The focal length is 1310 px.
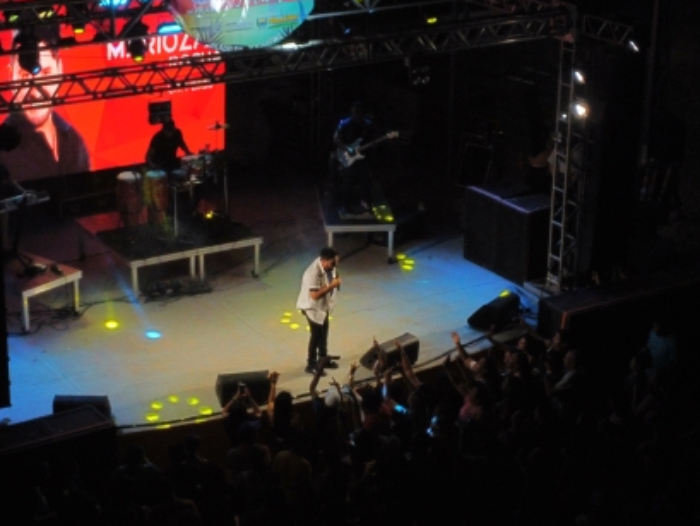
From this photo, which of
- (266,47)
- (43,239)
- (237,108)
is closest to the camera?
(266,47)

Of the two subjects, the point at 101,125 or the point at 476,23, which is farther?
the point at 101,125

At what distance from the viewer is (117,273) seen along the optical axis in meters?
13.9

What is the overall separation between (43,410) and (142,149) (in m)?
6.17

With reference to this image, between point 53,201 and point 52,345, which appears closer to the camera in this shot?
point 52,345

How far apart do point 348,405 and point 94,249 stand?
5262 mm

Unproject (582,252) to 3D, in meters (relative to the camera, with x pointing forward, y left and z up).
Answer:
(13.21, -2.33, 0.10)

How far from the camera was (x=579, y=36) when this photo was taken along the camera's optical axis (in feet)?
41.3

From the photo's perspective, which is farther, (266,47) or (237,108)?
(237,108)

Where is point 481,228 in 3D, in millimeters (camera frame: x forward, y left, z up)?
(14261, -1427, 371)

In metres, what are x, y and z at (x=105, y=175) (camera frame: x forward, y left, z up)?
(16.17, 3.04, 1.09)

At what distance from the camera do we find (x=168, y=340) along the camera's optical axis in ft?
40.4

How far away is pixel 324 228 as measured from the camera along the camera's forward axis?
15126mm

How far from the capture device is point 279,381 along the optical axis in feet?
37.9

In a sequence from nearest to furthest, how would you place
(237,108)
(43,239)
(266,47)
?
(266,47)
(43,239)
(237,108)

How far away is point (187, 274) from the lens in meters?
13.8

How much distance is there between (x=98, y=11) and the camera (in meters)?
13.3

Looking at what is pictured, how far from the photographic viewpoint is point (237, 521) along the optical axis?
837cm

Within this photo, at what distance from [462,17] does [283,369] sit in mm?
3793

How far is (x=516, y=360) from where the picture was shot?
9.95 metres

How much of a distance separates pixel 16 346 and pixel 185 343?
1.57 meters

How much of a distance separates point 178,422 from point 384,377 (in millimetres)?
1768

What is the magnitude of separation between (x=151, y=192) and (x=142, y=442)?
452 centimetres
